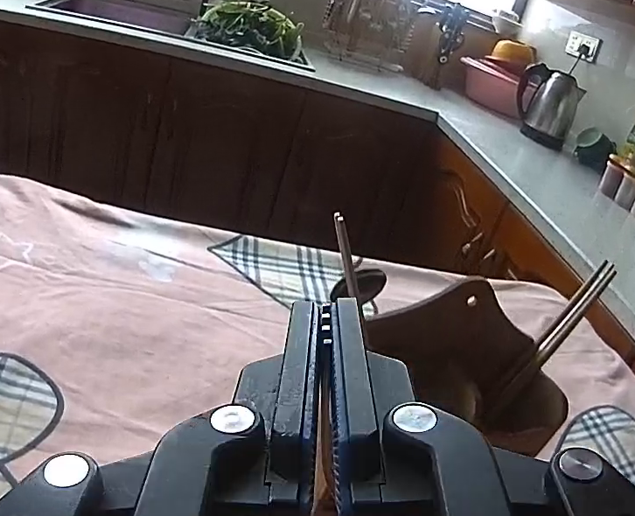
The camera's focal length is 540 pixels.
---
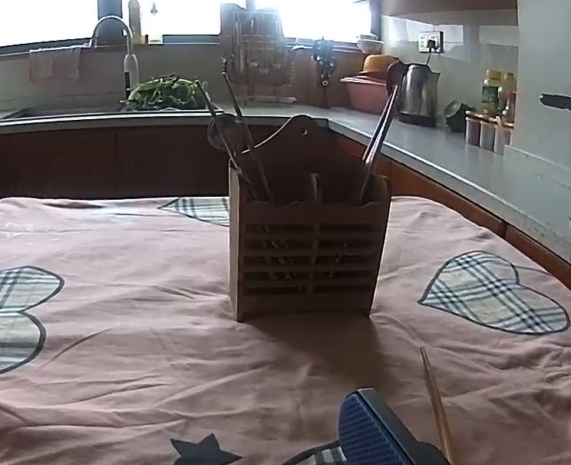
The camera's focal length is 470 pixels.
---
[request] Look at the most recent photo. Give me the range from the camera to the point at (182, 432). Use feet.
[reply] Somewhere near 0.9 ft.
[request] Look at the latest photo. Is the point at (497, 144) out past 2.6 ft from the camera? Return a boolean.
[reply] true
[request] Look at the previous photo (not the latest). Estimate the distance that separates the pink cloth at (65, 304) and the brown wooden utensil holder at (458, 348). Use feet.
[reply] Approximately 1.1 ft.
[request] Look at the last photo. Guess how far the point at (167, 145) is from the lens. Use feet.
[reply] It's about 4.9 ft away.
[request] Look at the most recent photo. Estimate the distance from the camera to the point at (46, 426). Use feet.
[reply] About 0.9 ft from the camera.
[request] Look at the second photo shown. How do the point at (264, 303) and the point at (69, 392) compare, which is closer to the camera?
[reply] The point at (69, 392) is nearer the lens.
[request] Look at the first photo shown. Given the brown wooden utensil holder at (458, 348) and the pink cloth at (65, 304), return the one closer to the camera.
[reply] The brown wooden utensil holder.
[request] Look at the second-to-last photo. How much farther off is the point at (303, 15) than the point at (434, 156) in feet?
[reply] My estimate is 1.0 ft.
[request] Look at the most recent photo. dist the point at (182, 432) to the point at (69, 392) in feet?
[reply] Straight line: 0.3 ft.
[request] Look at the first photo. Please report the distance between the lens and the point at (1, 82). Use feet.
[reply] 3.9 ft or so.
